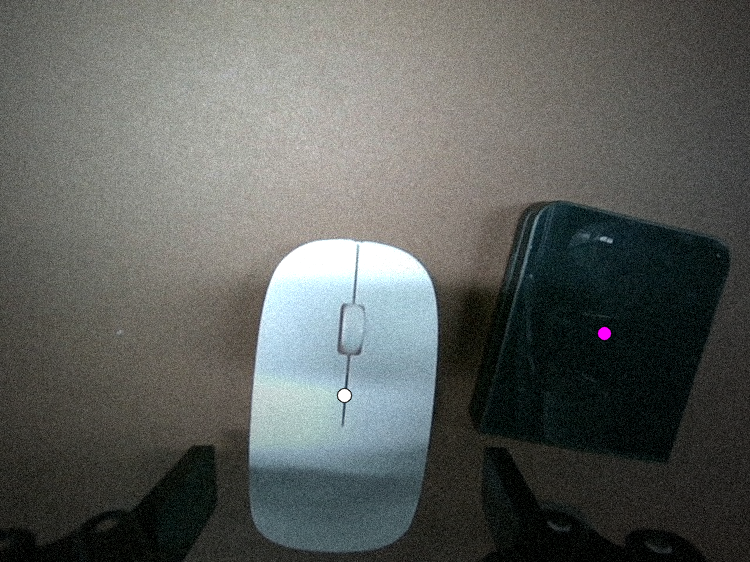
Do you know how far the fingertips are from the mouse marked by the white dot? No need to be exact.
0.03 m away.
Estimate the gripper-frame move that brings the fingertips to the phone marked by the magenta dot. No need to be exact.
It needs 0.09 m right, 0.05 m up and 0.00 m back.
